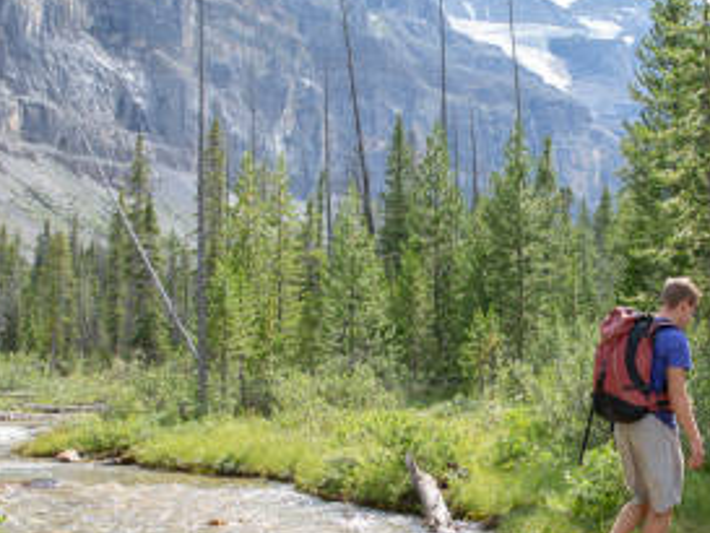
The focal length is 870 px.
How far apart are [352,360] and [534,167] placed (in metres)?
15.8

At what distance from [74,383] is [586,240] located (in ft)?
124

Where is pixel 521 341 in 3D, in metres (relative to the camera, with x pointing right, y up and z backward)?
(7.55, -3.39, -38.90)

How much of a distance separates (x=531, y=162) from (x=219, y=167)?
3058 cm

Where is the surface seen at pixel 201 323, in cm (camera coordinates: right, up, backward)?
(-578, -232, -3550)

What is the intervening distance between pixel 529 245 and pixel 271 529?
87.5ft

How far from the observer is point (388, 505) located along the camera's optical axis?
1634 centimetres

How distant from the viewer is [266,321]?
41.8m

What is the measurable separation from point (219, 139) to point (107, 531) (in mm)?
59734

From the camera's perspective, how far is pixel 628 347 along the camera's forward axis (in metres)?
6.61

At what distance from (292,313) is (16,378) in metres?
32.4

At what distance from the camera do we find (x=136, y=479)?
22748 millimetres

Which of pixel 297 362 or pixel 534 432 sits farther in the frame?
pixel 297 362

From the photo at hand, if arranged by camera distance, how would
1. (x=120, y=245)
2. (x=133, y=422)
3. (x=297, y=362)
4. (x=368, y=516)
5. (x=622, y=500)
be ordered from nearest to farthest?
(x=622, y=500)
(x=368, y=516)
(x=133, y=422)
(x=297, y=362)
(x=120, y=245)

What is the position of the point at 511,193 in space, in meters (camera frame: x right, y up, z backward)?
(7.12, 3.30, -39.59)

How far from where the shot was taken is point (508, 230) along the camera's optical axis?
1558 inches

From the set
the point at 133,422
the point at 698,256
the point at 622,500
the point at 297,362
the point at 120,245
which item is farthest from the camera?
the point at 120,245

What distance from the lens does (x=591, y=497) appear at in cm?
1163

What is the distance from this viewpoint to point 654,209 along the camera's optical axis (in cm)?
2891

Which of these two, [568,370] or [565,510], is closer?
[565,510]

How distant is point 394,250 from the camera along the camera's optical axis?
5713cm

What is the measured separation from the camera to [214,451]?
25640 mm
